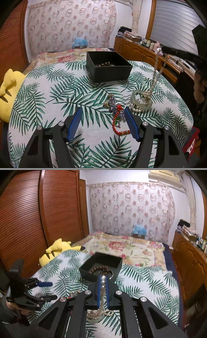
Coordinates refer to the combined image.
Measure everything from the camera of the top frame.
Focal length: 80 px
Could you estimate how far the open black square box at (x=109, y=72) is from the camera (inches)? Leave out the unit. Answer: 8.9
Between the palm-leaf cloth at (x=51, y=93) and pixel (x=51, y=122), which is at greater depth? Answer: palm-leaf cloth at (x=51, y=93)
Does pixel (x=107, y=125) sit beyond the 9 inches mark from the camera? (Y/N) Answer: N
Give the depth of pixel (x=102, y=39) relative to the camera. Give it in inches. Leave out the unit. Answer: 72.4
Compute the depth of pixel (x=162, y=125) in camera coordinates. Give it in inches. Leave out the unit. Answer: 6.2
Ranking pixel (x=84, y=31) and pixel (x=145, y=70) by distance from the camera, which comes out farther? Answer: pixel (x=84, y=31)
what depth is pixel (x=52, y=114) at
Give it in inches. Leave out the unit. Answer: 5.7
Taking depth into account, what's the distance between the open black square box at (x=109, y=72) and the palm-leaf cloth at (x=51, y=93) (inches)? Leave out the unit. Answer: 7.0
